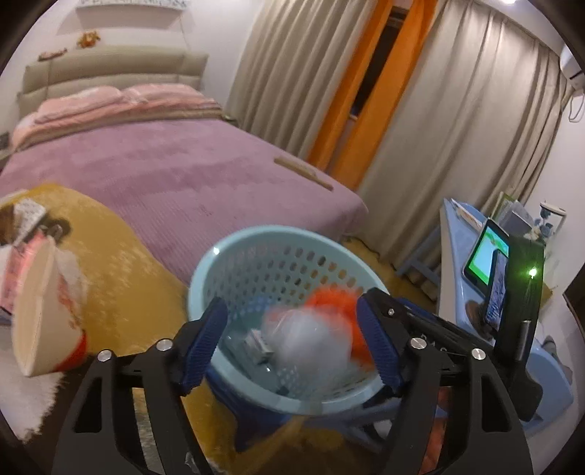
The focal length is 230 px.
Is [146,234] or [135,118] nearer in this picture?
[146,234]

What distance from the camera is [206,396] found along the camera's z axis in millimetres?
119

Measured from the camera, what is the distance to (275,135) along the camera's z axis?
1.954 metres

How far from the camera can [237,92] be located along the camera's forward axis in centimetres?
205.1

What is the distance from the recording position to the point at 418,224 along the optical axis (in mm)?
1481

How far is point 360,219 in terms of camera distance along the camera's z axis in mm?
1249

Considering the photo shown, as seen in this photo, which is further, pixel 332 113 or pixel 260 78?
pixel 260 78

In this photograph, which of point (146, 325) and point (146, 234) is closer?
point (146, 325)

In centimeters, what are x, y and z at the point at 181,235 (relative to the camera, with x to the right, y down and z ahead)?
(-26.4, -1.8, 48.6)

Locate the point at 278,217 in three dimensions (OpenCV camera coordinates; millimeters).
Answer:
(-47, -77, 693)

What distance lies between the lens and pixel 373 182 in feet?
5.209

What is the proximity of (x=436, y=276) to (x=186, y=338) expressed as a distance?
5.956ft

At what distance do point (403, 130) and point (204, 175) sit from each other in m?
1.362

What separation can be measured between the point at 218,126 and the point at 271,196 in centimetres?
99.9

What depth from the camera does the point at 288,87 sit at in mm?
1683

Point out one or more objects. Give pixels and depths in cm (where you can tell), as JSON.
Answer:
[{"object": "yellow rug", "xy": [121, 270], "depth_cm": 15.8}, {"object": "paper cup", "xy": [40, 314]}, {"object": "blue basket", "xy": [205, 278]}]

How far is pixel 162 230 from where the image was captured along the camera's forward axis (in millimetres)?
472

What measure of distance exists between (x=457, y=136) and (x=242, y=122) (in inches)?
80.37
